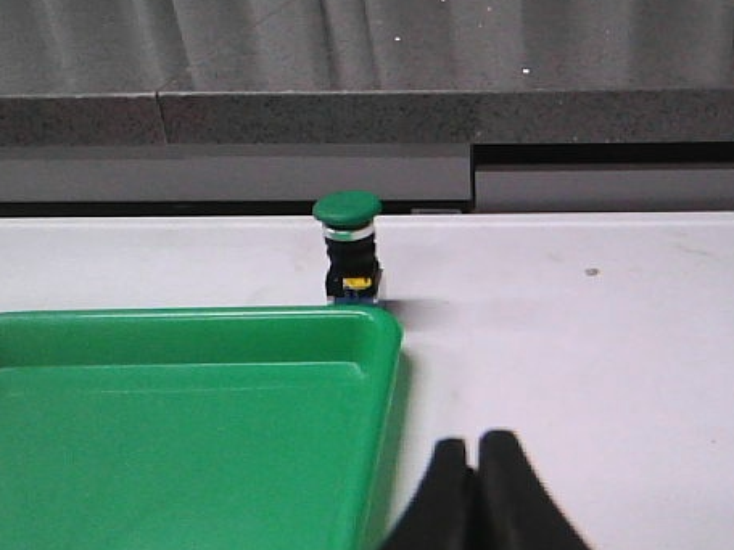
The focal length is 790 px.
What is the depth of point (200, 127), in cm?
58.0
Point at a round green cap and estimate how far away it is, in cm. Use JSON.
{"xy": [351, 208], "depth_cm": 44.0}
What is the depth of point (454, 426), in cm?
39.2
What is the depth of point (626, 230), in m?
0.574
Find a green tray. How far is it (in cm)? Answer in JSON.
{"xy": [169, 467], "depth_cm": 37.3}
